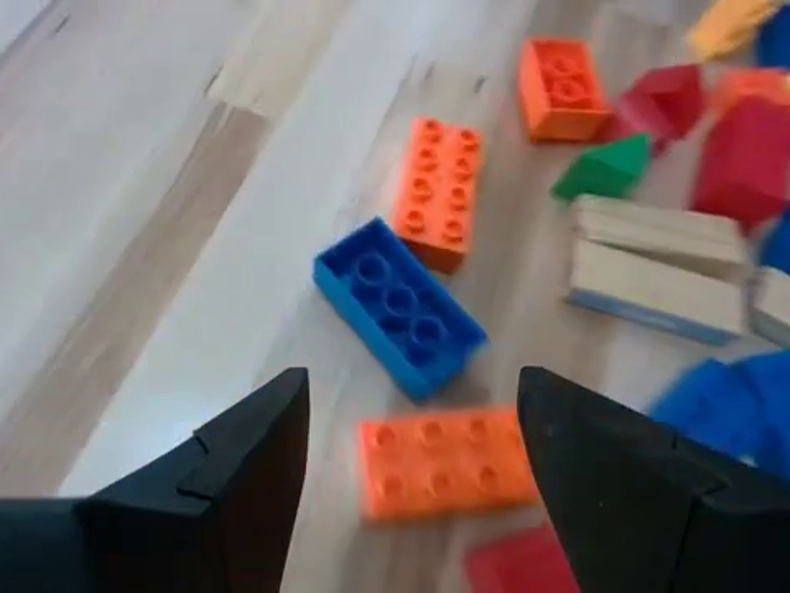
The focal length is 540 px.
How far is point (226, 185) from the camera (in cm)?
23.1
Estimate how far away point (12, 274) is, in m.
0.20
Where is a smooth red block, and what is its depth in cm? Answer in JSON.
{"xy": [744, 182], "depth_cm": 23.4}
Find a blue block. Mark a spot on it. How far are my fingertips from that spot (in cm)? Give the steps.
Where the fingertips would meet: pixel (412, 394), depth ≈ 11.0 cm
Blue block: pixel (422, 336), depth ≈ 19.5 cm
Ahead = object depth - fingertip depth = 19.5 - 11.0 = 8.5 cm
Right of the fingertips ≈ 1.1 cm
Down from the fingertips ≈ -0.6 cm
Straight-line distance = sqrt(ahead^2 + right^2 + down^2) = sqrt(8.5^2 + 1.1^2 + (-0.6)^2) = 8.6 cm
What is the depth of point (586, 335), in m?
0.23
